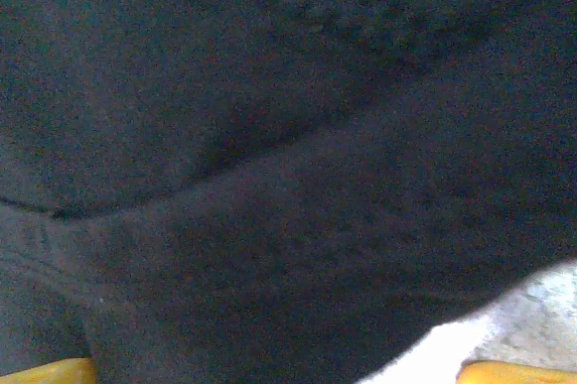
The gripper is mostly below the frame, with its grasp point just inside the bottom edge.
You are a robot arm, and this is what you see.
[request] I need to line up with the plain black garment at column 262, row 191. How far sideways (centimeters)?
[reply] left by 0.5 centimetres
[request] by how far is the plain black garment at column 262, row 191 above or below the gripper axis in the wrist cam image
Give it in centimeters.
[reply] up by 5.0 centimetres
